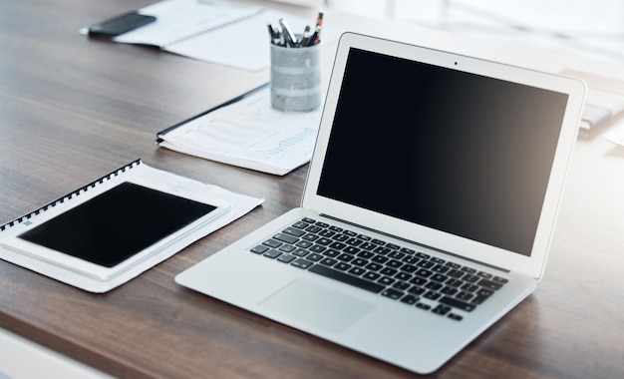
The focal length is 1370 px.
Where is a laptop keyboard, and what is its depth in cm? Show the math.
Pixel: (382, 267)
Edge pixels: (250, 249), (489, 295)
Size in the image = √((489 - 250)² + (295 - 249)²) = 243 px
True size ≈ 28.4 cm
Depth = focal length × true size / size in the image = 1370 × 28.4 / 243 = 160.1 cm
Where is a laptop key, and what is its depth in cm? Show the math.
Pixel: (346, 278)
Edge pixels: (310, 267), (382, 289)
Size in the image = √((382 - 310)² + (289 - 267)²) = 75 px
True size ≈ 8.7 cm
Depth = focal length × true size / size in the image = 1370 × 8.7 / 75 = 158.9 cm
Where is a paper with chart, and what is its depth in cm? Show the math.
Pixel: (248, 136)
Edge pixels: (158, 136), (316, 134)
Size in the image = √((316 - 158)² + (136 - 134)²) = 158 px
True size ≈ 22.7 cm
Depth = focal length × true size / size in the image = 1370 × 22.7 / 158 = 196.8 cm
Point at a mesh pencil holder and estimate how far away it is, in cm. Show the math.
Pixel: (296, 78)
Edge pixels: (295, 111), (296, 48)
Size in the image = √((296 - 295)² + (111 - 48)²) = 63 px
True size ≈ 9.4 cm
Depth = focal length × true size / size in the image = 1370 × 9.4 / 63 = 204.4 cm
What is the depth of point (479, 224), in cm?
160.9
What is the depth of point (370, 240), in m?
1.66
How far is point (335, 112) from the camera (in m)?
1.73
